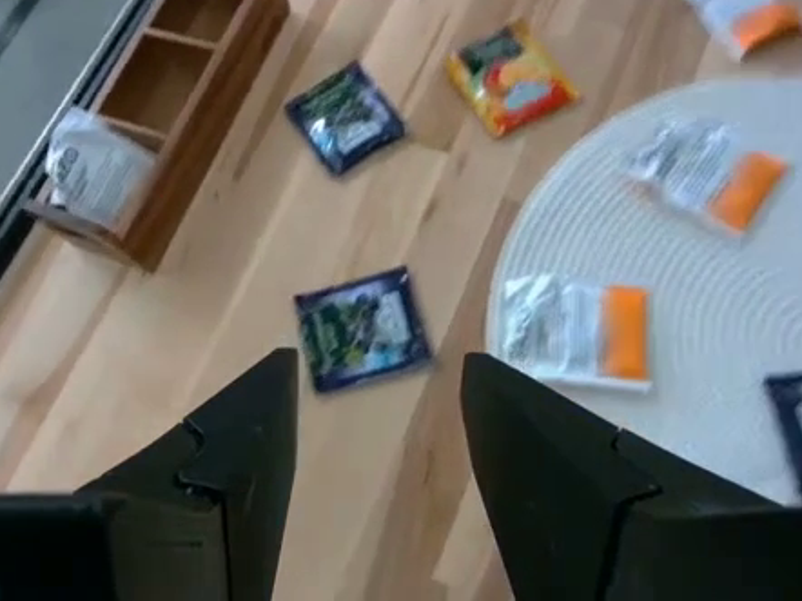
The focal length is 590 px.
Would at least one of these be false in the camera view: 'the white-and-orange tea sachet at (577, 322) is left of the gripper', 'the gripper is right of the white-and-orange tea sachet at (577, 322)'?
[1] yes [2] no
[1]
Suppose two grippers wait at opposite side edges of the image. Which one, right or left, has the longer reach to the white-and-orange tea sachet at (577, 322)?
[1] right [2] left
[2]
